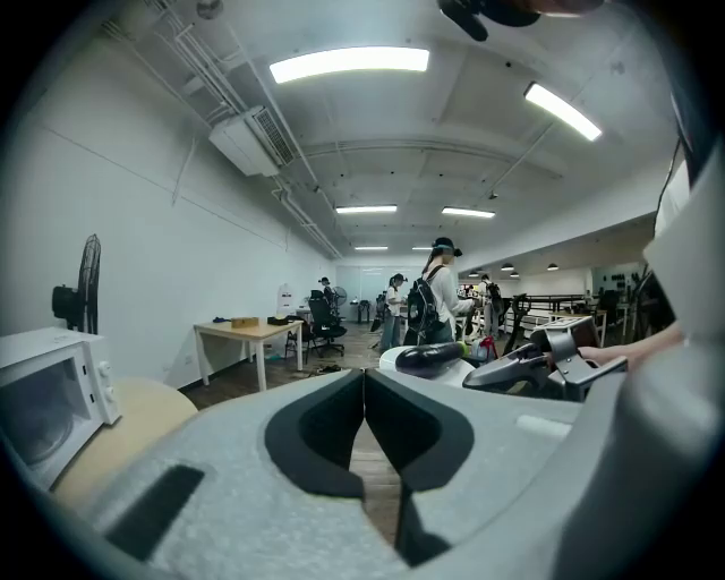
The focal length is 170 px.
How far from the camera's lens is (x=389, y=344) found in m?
3.156

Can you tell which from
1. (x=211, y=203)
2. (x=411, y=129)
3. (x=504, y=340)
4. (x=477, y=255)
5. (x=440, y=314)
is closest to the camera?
(x=440, y=314)

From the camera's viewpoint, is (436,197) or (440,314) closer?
(440,314)

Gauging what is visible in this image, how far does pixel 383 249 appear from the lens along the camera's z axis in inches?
239.49

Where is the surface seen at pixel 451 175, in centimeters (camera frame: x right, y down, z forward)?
(195.6, -246.4, 315.1)

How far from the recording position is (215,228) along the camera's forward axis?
1771 millimetres

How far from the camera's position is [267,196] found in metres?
2.868

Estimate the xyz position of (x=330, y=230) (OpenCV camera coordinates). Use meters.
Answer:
(-1.128, -1.924, 5.689)

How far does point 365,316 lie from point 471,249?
470.9cm

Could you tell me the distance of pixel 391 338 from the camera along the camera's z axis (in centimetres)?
318.0

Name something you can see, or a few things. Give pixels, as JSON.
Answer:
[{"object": "eggplant", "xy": [428, 358]}]

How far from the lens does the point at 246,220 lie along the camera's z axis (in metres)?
2.366

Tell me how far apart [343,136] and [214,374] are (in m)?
3.775

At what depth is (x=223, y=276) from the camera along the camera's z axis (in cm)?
198.1

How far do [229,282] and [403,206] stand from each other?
4.628 m

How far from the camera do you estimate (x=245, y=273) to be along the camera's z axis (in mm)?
2437

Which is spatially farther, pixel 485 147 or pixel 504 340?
pixel 504 340

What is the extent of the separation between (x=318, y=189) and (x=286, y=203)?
2.364 ft
